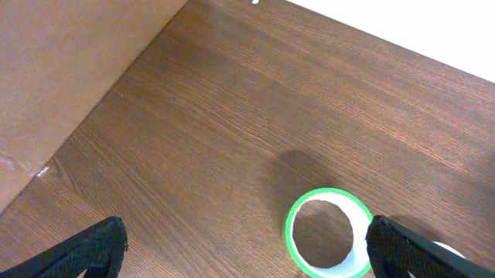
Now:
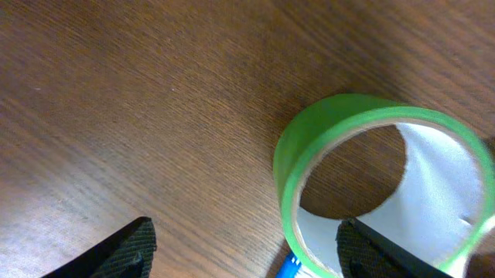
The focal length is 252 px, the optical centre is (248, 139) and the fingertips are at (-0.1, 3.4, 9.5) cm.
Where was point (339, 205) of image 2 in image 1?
[322, 258]
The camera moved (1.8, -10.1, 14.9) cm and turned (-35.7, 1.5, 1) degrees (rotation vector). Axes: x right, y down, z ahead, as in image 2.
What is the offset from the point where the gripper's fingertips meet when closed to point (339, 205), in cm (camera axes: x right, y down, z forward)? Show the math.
Same point in image 1: (322, 258)
Lens distortion: small
Corrected for the turn = (322, 258) rotated by (35.7, -1.5, -1) degrees = (310, 91)
Shift in y = 91 − 205 = -114 px
Pixels from centre = 91 − 139 = -48 px
Depth = (focal length × move down − pixels from centre × move ahead) / shift = (252 × (-10.1) − (-48) × 14.9) / (-114) = (-2545.2 − (-715.2)) / (-114) = -1830 / (-114) = 16.1 cm
Right of the camera = (x − centre x) × depth / focal length = (339 − 248) × 16.1 / 252 = 5.8 cm
Down from the camera = (y − centre y) × depth / focal length = (205 − 139) × 16.1 / 252 = 4.2 cm
From the fingertips = (right, down, depth) − fingertips = (5.8, 4.2, 16.1) − (-0.1, 3.4, 9.5) = (5.9, 0.8, 6.6) cm
Is that point where the fingertips would close? no
